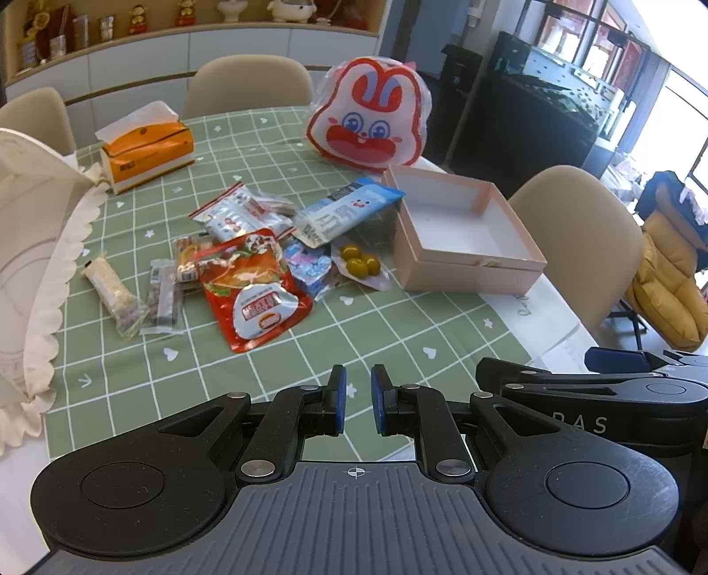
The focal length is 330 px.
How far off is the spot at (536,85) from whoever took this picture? 164.4 centimeters
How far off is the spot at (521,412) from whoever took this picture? 8.0 centimeters
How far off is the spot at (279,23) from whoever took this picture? 101.8 centimeters
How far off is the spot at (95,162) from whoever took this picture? 45.1 centimeters
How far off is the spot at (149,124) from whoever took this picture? 41.3 centimeters
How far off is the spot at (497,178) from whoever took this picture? 215.2 centimeters
